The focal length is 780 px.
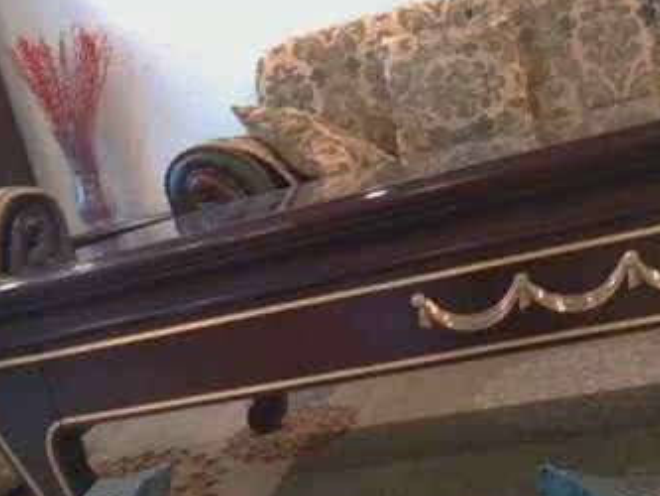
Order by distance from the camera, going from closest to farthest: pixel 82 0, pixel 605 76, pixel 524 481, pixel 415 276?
1. pixel 415 276
2. pixel 524 481
3. pixel 605 76
4. pixel 82 0

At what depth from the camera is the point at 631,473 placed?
3.690ft

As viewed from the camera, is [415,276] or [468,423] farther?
[468,423]

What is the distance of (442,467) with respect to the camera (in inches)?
51.57

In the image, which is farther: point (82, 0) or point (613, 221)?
point (82, 0)

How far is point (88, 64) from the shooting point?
3.081 m

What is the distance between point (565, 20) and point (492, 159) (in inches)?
72.20

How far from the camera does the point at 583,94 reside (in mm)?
2400

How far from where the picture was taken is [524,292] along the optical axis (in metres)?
0.826

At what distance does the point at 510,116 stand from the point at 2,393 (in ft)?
5.734

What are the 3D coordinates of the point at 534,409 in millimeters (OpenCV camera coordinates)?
(386, 307, 1459)

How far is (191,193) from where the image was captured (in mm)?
2169

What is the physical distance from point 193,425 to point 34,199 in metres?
0.667

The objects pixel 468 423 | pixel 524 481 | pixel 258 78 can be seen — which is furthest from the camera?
pixel 258 78

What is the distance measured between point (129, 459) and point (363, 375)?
1039 mm

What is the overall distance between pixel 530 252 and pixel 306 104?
6.299 feet

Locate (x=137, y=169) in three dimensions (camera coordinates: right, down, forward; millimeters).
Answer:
(-785, -316, 3186)

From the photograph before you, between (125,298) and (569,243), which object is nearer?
(569,243)

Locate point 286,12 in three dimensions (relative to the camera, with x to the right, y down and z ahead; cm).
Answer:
(-16.3, -86.6, 293.6)

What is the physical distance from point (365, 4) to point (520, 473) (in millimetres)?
2064

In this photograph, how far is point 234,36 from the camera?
299.6 cm

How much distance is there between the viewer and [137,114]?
123.82 inches

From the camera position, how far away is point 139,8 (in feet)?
10.060
